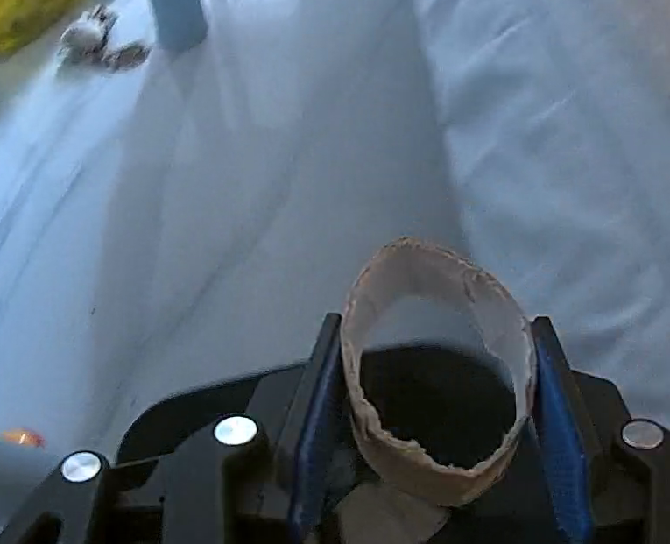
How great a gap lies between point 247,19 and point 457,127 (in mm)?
532

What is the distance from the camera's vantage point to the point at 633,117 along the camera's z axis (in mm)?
190

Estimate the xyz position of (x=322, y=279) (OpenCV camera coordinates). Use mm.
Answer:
(-14, 9, 596)

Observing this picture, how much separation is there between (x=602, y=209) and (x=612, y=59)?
68mm

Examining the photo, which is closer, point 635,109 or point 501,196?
point 635,109

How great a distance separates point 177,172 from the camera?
2.178 feet

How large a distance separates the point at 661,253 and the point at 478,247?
186mm

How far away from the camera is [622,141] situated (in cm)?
19.8

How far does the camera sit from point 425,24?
17.85 inches

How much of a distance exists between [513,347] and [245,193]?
56.9 cm

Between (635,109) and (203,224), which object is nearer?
(635,109)

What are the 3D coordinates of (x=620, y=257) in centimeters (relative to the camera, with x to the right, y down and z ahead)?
(11.6, -0.3, 19.9)

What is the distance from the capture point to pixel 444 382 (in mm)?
282

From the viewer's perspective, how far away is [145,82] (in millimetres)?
731

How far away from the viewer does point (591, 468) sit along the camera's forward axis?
0.230 ft

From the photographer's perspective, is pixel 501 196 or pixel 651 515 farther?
pixel 501 196

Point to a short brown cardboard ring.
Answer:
(437, 385)

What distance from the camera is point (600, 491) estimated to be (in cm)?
6.8
